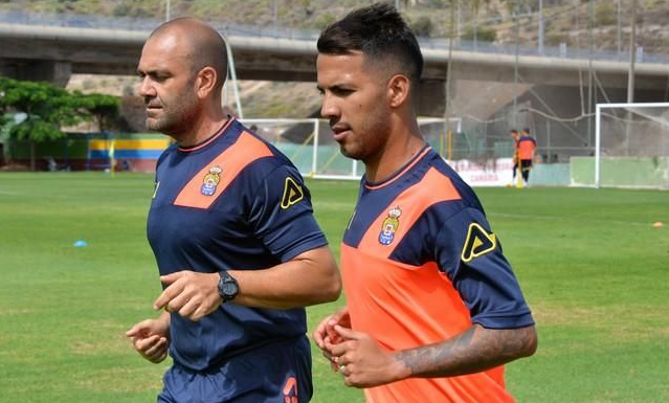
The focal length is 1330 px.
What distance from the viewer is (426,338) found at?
4020 mm

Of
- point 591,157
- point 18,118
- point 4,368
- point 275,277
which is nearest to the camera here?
point 275,277

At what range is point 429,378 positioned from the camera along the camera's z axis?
3.91 m

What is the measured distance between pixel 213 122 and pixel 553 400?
4.10 metres

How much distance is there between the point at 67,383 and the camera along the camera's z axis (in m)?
8.97

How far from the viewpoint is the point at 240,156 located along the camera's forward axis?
16.7 ft

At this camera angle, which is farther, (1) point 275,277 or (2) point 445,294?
(1) point 275,277

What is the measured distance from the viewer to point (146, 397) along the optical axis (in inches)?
340

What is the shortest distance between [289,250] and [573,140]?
150 feet

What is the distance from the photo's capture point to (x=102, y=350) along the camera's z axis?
10280 mm

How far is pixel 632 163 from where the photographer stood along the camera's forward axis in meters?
39.5

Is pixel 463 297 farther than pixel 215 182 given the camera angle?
No

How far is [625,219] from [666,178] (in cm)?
1400

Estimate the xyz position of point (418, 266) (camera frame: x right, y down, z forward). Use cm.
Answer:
(25, 19, 398)

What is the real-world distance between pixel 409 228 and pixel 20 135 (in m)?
69.9

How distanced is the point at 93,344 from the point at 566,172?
34767 millimetres

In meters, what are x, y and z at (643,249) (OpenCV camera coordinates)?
(4.36, 0.68, 18.77)

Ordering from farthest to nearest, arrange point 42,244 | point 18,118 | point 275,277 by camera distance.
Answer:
1. point 18,118
2. point 42,244
3. point 275,277

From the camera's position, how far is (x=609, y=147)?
135ft

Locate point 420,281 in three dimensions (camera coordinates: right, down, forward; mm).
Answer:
(258, 239, 3996)

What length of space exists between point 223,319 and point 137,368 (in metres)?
4.77

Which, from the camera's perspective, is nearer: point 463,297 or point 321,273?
point 463,297

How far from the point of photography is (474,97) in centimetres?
5557
